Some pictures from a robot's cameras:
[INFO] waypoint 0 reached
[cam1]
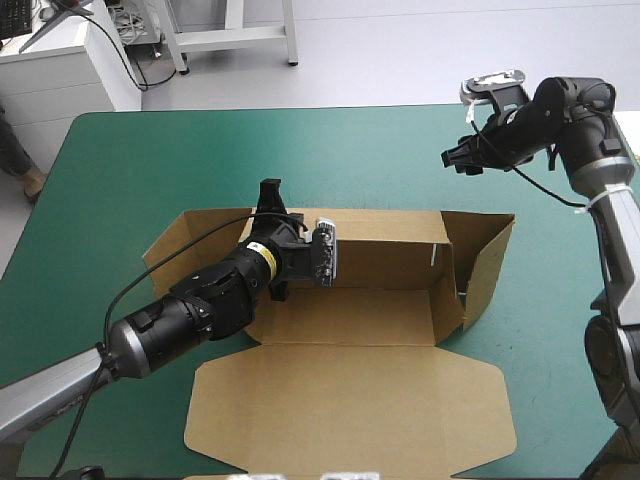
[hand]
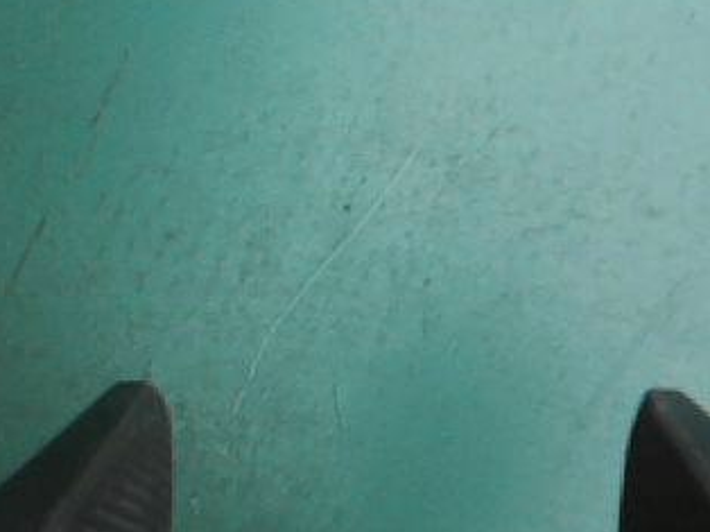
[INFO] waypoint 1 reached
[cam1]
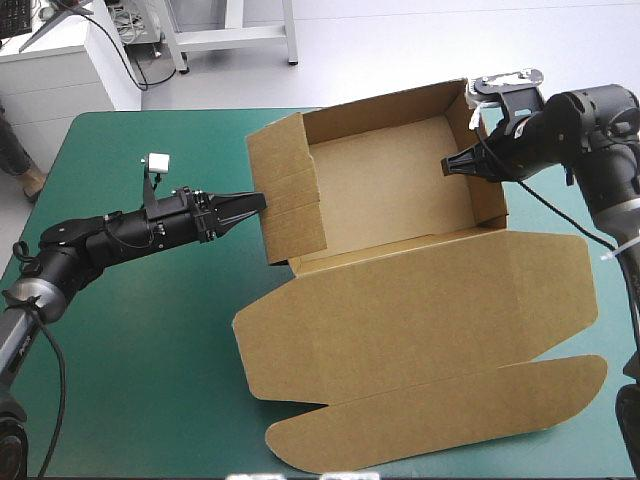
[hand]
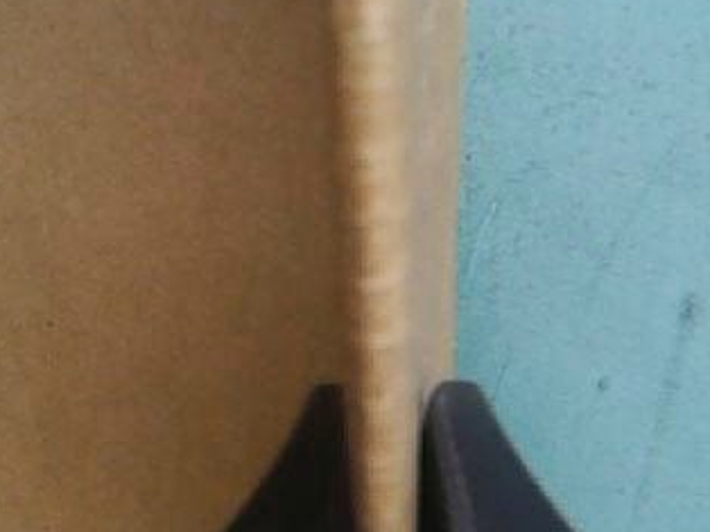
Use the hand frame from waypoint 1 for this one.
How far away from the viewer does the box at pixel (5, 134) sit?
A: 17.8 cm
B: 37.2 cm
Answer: A
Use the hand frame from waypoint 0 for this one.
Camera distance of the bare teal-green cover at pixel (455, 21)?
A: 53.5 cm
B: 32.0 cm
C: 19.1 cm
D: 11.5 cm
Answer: B
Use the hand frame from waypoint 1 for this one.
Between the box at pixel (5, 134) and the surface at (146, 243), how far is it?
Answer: 2.8 cm.
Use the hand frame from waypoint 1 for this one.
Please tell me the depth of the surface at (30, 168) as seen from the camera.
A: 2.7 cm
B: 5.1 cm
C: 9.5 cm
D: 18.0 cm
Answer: D
